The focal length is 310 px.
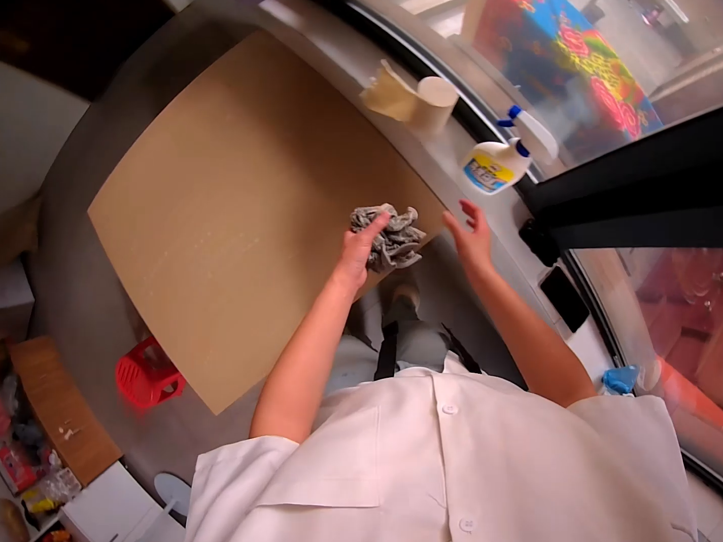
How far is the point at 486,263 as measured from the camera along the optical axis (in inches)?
16.84

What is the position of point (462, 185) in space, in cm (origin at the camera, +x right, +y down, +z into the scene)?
(21.0, -18.2, 61.3)

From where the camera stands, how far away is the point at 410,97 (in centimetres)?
51.0

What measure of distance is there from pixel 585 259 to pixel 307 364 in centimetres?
64.2

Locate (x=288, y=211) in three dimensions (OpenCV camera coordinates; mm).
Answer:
(-186, -153, 777)

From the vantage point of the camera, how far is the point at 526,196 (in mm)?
595

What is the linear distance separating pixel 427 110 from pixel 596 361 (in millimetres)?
699

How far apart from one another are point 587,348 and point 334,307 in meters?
0.62

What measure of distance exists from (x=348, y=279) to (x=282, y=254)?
40.7 centimetres

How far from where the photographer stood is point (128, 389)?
3.477 feet

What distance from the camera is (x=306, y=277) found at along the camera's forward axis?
0.80 m

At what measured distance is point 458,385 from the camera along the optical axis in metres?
0.26

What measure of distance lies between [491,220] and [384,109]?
0.32m

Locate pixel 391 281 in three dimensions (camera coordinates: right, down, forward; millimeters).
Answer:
(130, 46, 1359)

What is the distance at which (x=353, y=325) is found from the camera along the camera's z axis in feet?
4.17

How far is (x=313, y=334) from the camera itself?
37.6cm

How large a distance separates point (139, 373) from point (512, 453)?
4.587 feet

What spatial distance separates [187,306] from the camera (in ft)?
2.66
